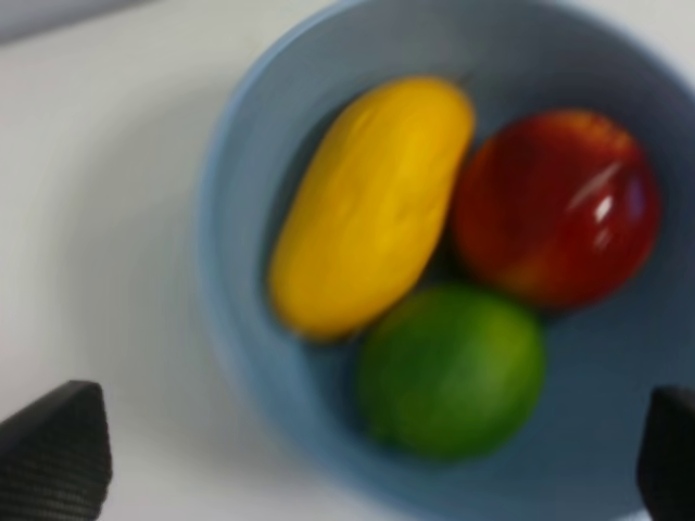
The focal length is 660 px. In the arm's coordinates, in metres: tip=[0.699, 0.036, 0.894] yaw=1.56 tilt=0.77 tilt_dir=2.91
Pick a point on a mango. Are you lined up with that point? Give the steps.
Mango: pixel (369, 207)
Going straight down, the gripper lands at: (284, 466)
Gap right in the picture: about 0.020 m
Gap up in the picture: about 0.083 m
Picture right, in the arm's axes = (cos(yaw), sin(yaw)) = (cos(1.56), sin(1.56)) = (0.011, 1.000)
Picture up, in the arm's axes = (-sin(yaw), cos(yaw)) = (-1.000, 0.011)
Move = gap right * picture right + gap up * picture up = 0.020 * (0.011, 1.000) + 0.083 * (-1.000, 0.011) = (-0.083, 0.021) m
Target = tip + move = (0.699, 0.036) + (-0.083, 0.021) = (0.616, 0.057) m
Length of the move = sqrt((-0.083)^2 + 0.021^2) = 0.086 m
Lined up (within 0.02 m)? 0.086 >= 0.02, so no
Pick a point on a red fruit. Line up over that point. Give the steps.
Red fruit: pixel (556, 207)
Going straight down, the gripper lands at: (284, 466)
Gap right in the picture: about 0.081 m
Gap up in the picture: about 0.080 m
Picture right, in the arm's axes = (cos(yaw), sin(yaw)) = (cos(1.56), sin(1.56)) = (0.011, 1.000)
Picture up, in the arm's axes = (-sin(yaw), cos(yaw)) = (-1.000, 0.011)
Move = gap right * picture right + gap up * picture up = 0.081 * (0.011, 1.000) + 0.080 * (-1.000, 0.011) = (-0.079, 0.082) m
Target = tip + move = (0.699, 0.036) + (-0.079, 0.082) = (0.620, 0.118) m
Length of the move = sqrt((-0.079)^2 + 0.082^2) = 0.114 m
Lined up to begin with (within 0.02 m)? 0.114 >= 0.02, so no
